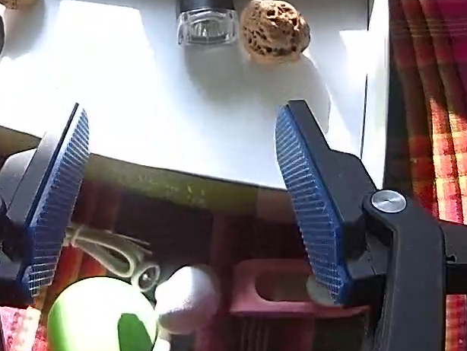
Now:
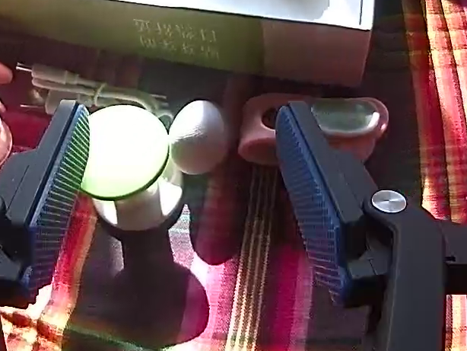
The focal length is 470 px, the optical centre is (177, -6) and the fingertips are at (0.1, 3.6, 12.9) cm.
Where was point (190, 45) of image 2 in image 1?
[175, 193]
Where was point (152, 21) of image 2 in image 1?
[133, 173]
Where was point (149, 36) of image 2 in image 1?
[129, 180]
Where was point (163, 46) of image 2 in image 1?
[145, 189]
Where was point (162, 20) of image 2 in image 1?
[144, 174]
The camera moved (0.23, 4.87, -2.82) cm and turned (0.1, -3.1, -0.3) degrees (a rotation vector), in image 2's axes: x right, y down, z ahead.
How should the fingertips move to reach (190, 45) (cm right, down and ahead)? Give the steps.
Match in image 1: (175, 193)
Lens distortion: too large to triangulate
Depth ≈ 17.9 cm
Right of the camera = (x - centre x) × depth / focal length = (190 - 177) × 17.9 / 470 = 0.5 cm
Down from the camera = (y - centre y) × depth / focal length = (45 - (-6)) × 17.9 / 470 = 1.9 cm
From the fingertips = (right, down, depth) - fingertips = (0.5, 1.9, 17.9) - (0.1, 3.6, 12.9) = (0.4, -1.7, 5.0) cm
Between the fingers? no
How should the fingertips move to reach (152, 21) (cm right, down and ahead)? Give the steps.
Match in image 1: (133, 173)
Lens distortion: significant, but it mostly cancels in the depth
Without the rotation = (133, 173) rotated by (-0.1, 3.1, 0.3) degrees = (158, 173)
Disparity in y = 173 - 21 = 152 px
Pixels from centre = 173 - (-6) = 179 px
Depth = (focal length × move down - pixels from centre × move ahead) / disparity = (470 × 4.87 - 179 × (-2.82)) / 152 = (2288.9 - (-504.78)) / 152 = 2793.68 / 152 = 18.4 cm
Right of the camera = (x - centre x) × depth / focal length = (152 - 177) × 18.4 / 470 = -1.0 cm
Down from the camera = (y - centre y) × depth / focal length = (21 - (-6)) × 18.4 / 470 = 1.1 cm
From the fingertips = (right, down, depth) - fingertips = (-1.0, 1.1, 18.4) - (0.1, 3.6, 12.9) = (-1.1, -2.5, 5.5) cm
Between the fingers? no
